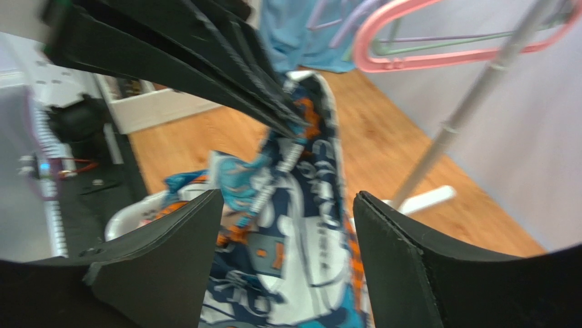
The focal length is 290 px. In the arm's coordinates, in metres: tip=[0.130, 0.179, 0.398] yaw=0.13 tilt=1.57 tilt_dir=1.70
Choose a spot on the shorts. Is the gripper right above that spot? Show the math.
Shorts: pixel (300, 232)
Spot straight below the gripper: (266, 256)
Offset right in the picture ≈ 0.022 m
Offset up in the picture ≈ 0.013 m
Picture right, in the arm's axes = (cos(yaw), sin(yaw)) = (cos(0.13), sin(0.13)) = (0.992, 0.130)
Picture up, in the arm's axes = (-sin(yaw), cos(yaw)) = (-0.130, 0.992)
Move = offset right · picture right + offset up · picture up = 0.022 · (0.992, 0.130) + 0.013 · (-0.130, 0.992) = (0.020, 0.016) m
Goal = tip + move = (0.130, 0.179) + (0.020, 0.016) = (0.150, 0.195) m
Distance to move = √(0.020² + 0.016²) = 0.026 m
Lined up (within 0.02 m)? 0.026 ≥ 0.02, so no
